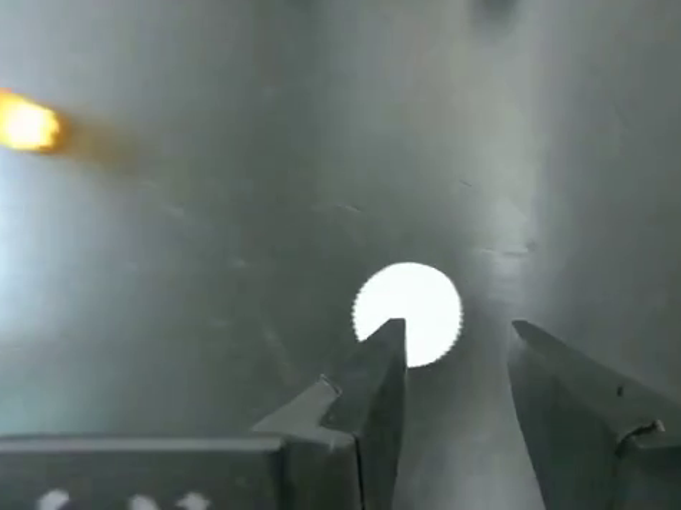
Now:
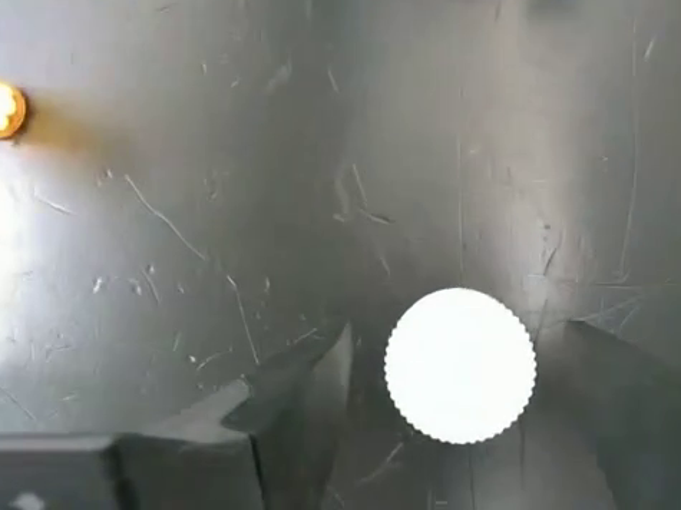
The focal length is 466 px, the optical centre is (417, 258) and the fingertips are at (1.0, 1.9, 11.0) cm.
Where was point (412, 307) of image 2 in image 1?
[375, 276]
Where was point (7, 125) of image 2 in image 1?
[53, 141]
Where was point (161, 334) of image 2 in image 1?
[174, 309]
